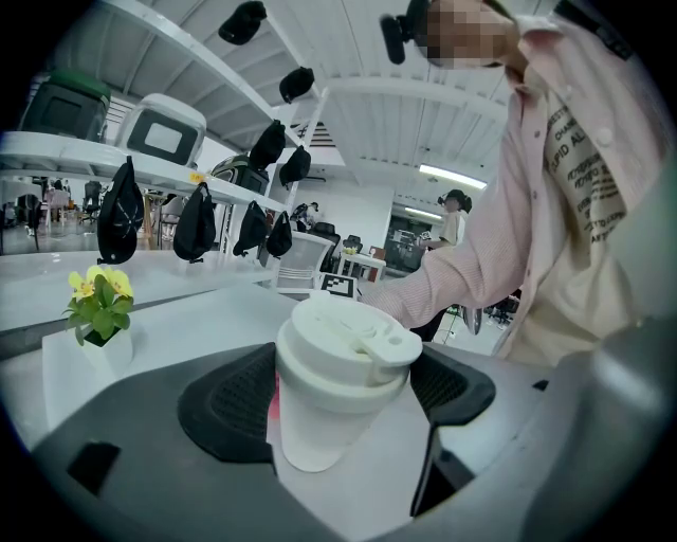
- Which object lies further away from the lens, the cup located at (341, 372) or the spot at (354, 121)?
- the spot at (354, 121)
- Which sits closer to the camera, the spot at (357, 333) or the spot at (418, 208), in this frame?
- the spot at (357, 333)
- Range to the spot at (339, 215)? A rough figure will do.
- 15 feet
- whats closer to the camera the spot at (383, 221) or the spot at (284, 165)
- the spot at (284, 165)
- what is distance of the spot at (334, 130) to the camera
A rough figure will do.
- 7 feet
